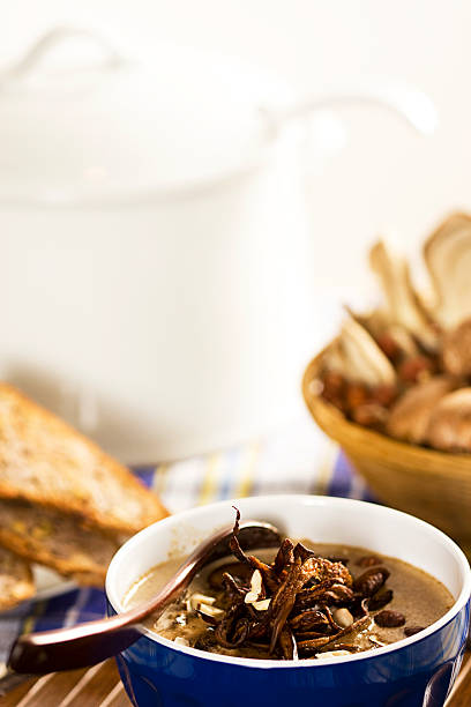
(1) What is the maximum extent of the white pot handle seen at 363,97 in inches? Leave out the unit.
Solution: 3.6
(2) what is distance between the spoon seen at 128,622 and the white pot handle seen at 363,97
I need it in inches. Leave out the unit.
Solution: 15.1
(3) Tell which is farther away: the spoon or the white pot handle seen at 363,97.
Solution: white pot handle
